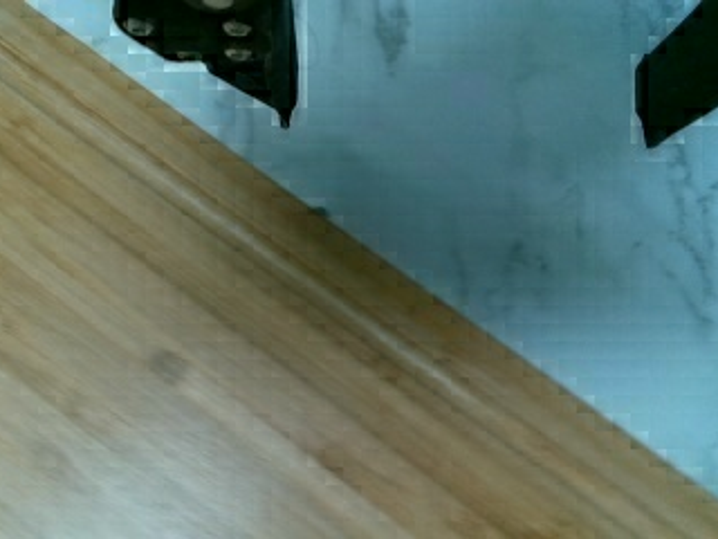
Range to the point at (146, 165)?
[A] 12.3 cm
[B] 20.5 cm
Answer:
B
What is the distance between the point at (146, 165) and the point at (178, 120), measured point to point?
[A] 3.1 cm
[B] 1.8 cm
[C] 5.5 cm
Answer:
B
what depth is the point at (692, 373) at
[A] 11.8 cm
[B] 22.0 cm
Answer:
B
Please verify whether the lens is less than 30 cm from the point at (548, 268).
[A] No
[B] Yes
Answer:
B
